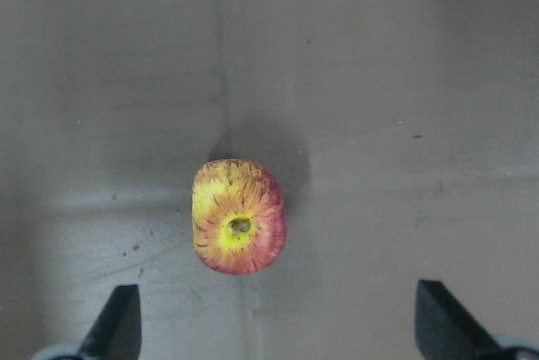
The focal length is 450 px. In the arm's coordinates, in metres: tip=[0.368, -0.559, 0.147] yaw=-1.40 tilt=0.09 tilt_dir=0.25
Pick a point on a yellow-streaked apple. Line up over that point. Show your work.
Yellow-streaked apple: at (238, 209)
Where the gripper would land: (265, 230)
Error right in the picture ~ -0.015 m
Error up in the picture ~ 0.013 m
Picture right, in the arm's axes = (cos(yaw), sin(yaw)) = (cos(-1.40), sin(-1.40)) = (0.170, -0.985)
Picture up, in the arm's axes = (-sin(yaw), cos(yaw)) = (0.985, 0.170)
Move = error right * picture right + error up * picture up = -0.015 * (0.170, -0.985) + 0.013 * (0.985, 0.170) = (0.010, 0.017) m
New position = tip + move = (0.368, -0.559) + (0.010, 0.017) = (0.378, -0.542) m
Distance to move = sqrt(0.010**2 + 0.017**2) = 0.01972 m
Lined up to begin with (within 0.02 m)? 0.01972 < 0.02, so yes
